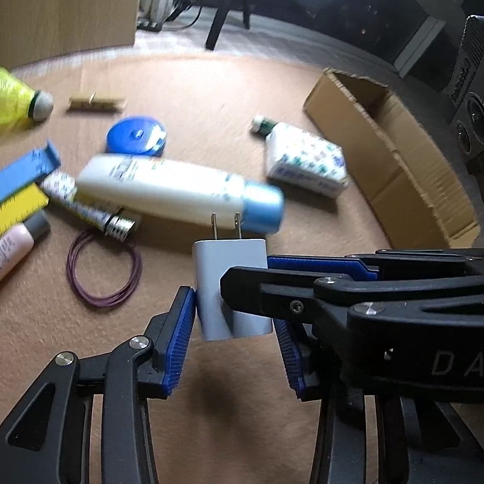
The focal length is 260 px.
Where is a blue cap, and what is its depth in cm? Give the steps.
Pixel: (263, 200)
Opposite edges: (257, 232), (266, 184)
Size in the image = √((266 - 257)² + (232 - 184)²) = 49 px
True size ≈ 3.5 cm
Distance from the camera = focal length × true size / size in the image = 260 × 3.5 / 49 = 18.6 cm
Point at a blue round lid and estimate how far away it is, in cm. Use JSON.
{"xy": [135, 136], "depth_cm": 18.7}
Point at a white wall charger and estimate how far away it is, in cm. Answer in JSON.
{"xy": [214, 257], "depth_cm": 11.8}
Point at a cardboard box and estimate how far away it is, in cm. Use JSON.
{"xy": [416, 196], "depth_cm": 19.7}
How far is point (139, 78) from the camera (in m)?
0.243
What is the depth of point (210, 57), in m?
0.307
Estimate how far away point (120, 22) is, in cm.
24.4
